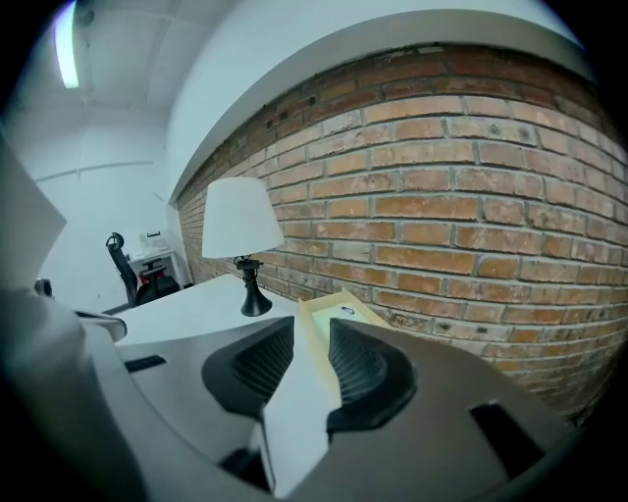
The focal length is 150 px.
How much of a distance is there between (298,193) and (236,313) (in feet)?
1.355

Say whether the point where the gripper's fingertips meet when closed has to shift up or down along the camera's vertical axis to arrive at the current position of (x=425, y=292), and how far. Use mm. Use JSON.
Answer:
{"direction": "down", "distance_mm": 55}

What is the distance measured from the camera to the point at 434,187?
24.7 cm

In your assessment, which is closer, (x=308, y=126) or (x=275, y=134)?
(x=308, y=126)

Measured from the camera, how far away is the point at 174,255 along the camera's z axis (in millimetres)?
1773

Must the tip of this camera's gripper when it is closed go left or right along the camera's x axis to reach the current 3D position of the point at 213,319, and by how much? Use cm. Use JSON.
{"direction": "left", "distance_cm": 28.3}

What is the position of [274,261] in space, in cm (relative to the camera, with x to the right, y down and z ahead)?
(-15.7, 5.6, 59.1)

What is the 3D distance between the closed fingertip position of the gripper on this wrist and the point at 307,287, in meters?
0.418

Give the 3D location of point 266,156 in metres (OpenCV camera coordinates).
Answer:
(-0.174, -0.345, 0.494)

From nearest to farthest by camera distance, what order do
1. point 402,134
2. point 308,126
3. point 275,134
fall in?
point 402,134
point 308,126
point 275,134

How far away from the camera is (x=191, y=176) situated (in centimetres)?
97.6

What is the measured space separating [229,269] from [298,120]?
90.5cm

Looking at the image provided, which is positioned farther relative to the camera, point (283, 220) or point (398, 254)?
point (283, 220)

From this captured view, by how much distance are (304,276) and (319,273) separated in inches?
2.65

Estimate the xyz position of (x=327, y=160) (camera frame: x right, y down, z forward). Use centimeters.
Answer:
(4.0, -23.9, 37.0)

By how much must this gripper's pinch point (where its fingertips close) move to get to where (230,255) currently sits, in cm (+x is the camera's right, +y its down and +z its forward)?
(-15.8, -3.8, 16.7)

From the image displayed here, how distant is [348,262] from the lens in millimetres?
403

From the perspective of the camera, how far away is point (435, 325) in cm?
29.3

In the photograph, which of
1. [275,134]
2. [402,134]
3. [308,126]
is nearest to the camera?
[402,134]

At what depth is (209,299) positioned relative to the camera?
1.527ft

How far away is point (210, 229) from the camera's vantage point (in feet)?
0.936

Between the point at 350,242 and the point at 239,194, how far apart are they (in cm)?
29.1

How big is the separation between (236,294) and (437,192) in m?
0.667

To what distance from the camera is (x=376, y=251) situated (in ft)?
1.156

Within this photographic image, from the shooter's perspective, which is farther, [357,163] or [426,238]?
[357,163]

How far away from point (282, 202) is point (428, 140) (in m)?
0.451

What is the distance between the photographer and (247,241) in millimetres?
285
